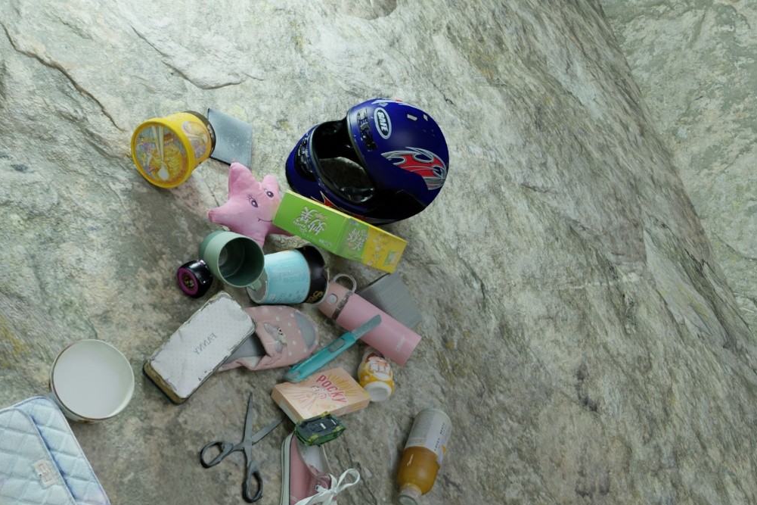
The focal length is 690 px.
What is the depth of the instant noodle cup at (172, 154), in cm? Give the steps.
Edges: (131, 148), (213, 148)
Physical size ≈ 14.3 cm
Size in pixels = 213 - 131 = 82 px
Depth = focal length * physical size / size in pixels = 690 * 14.3 / 82 = 120.3 cm
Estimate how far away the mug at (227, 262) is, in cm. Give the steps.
Edges: (198, 258), (264, 258)
Physical size ≈ 10.8 cm
Size in pixels = 264 - 198 = 66 px
Depth = focal length * physical size / size in pixels = 690 * 10.8 / 66 = 112.9 cm
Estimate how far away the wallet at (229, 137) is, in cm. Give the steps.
Edges: (209, 108), (248, 168)
Physical size ≈ 13.9 cm
Size in pixels = sqrt((248 - 209)^2 + (168 - 108)^2) = 72 px
Depth = focal length * physical size / size in pixels = 690 * 13.9 / 72 = 133.2 cm
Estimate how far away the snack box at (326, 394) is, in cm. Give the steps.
Edges: (280, 408), (360, 386)
Physical size ≈ 13.8 cm
Size in pixels = sqrt((360 - 280)^2 + (408 - 386)^2) = 83 px
Depth = focal length * physical size / size in pixels = 690 * 13.8 / 83 = 114.7 cm
